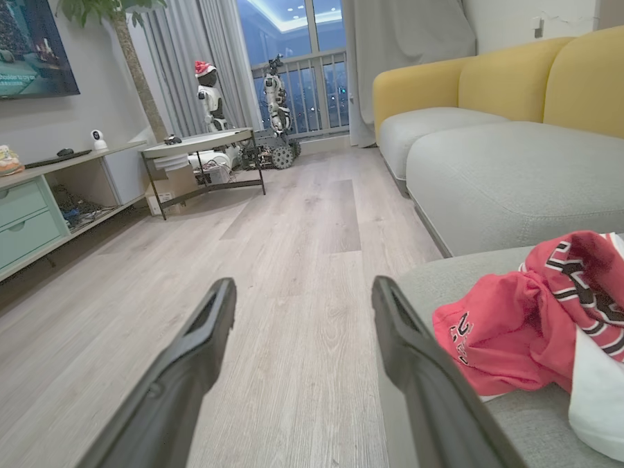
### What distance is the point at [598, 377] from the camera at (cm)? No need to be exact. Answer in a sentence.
Along the camera's viewing axis, the point at [598, 377] is 24 cm out.

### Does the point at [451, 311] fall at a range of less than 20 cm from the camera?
No

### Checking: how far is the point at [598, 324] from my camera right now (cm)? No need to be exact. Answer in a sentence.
In this image, the depth of the point at [598, 324] is roughly 26 cm.

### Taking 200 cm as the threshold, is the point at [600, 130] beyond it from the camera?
No

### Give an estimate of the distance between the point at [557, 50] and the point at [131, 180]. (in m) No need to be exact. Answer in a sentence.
The distance of the point at [557, 50] from the point at [131, 180] is about 2.33 m.

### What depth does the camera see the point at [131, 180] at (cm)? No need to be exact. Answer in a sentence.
The range from the camera to the point at [131, 180] is 217 cm.

